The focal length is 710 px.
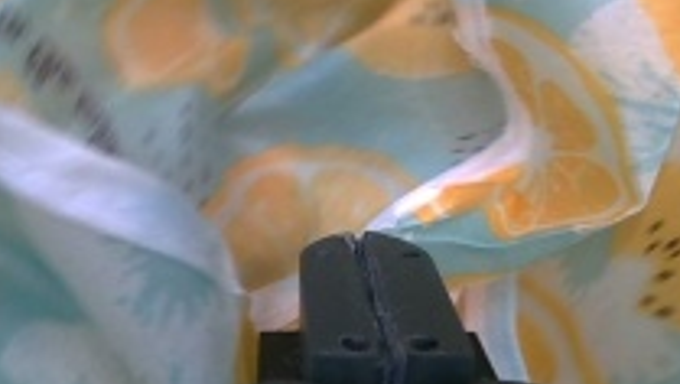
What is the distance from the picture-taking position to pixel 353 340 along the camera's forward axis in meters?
0.081

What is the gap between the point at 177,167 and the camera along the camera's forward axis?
0.119 metres

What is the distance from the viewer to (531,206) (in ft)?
0.372

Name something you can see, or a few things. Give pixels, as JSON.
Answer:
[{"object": "cloth", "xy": [1, 109]}]

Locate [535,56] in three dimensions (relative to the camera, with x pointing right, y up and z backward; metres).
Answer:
(0.031, 0.022, -0.119)

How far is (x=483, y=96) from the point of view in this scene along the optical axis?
0.124 metres

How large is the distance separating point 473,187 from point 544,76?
0.073 feet

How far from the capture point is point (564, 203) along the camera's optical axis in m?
0.113

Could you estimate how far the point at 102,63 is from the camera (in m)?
0.118

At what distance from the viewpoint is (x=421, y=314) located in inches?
3.37

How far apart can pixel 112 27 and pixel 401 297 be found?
0.068 metres

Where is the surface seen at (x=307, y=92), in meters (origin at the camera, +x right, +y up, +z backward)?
(-0.006, 0.017, -0.123)

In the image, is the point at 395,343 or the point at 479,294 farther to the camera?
the point at 479,294

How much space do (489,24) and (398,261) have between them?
0.047m

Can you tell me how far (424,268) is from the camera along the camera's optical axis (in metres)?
0.096

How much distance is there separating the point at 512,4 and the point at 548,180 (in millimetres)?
29
